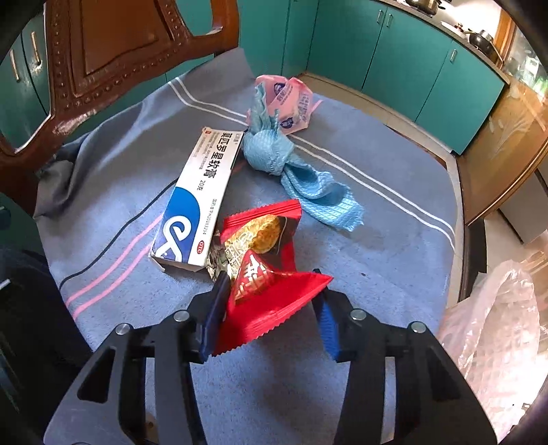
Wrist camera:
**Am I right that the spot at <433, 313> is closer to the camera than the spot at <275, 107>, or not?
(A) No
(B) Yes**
(B)

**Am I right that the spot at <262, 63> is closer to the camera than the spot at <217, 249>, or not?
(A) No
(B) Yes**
(A)

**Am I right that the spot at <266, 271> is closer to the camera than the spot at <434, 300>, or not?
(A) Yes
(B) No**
(A)

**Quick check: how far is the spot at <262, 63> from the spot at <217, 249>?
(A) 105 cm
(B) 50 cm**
(A)

